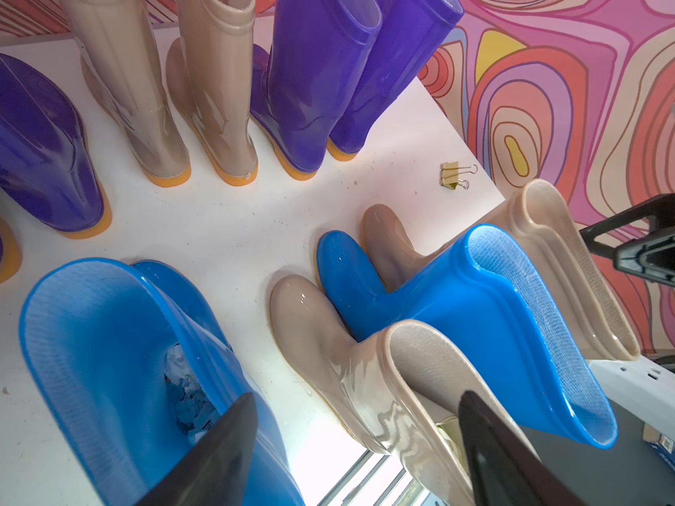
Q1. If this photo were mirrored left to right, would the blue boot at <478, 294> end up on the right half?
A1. no

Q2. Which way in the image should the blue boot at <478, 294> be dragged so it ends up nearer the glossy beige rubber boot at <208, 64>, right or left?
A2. left

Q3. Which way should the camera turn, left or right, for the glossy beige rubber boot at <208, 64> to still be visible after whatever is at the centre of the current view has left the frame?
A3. left

